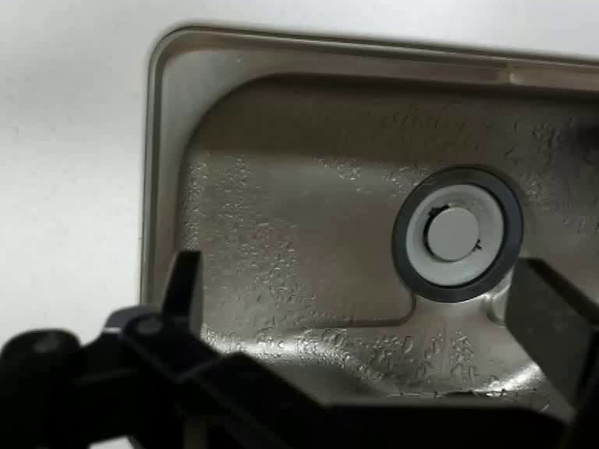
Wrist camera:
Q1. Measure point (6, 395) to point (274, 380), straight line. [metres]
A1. roughly 0.04m

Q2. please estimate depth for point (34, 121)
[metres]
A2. roughly 0.42m

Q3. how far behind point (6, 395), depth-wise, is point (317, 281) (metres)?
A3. roughly 0.63m

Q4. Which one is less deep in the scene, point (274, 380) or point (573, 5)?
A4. point (274, 380)

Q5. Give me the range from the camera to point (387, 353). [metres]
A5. roughly 0.77m

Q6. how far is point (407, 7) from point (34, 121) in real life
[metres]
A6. roughly 0.31m

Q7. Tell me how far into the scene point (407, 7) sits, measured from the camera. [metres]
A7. roughly 0.48m

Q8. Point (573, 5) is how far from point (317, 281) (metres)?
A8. roughly 0.39m

